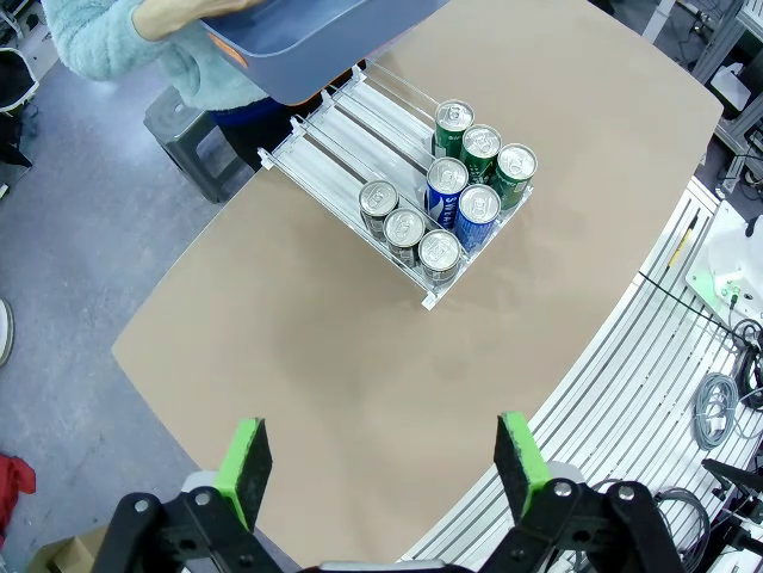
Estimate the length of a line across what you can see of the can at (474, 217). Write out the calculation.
Real size ≈ 4.4 cm
Edges: (460, 211), (493, 225)
Apparent size = √((493 - 460)² + (225 - 211)²) = 36 px
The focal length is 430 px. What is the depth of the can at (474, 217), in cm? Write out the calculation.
Distance from the camera = focal length × real size / apparent size = 430 × 4.4 / 36 = 52.6 cm
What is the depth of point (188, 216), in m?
1.673
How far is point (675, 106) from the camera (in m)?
0.657
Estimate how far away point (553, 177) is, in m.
0.650
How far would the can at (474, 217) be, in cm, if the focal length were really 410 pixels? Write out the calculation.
Distance from the camera = focal length × real size / apparent size = 410 × 4.4 / 36 = 50.1 cm
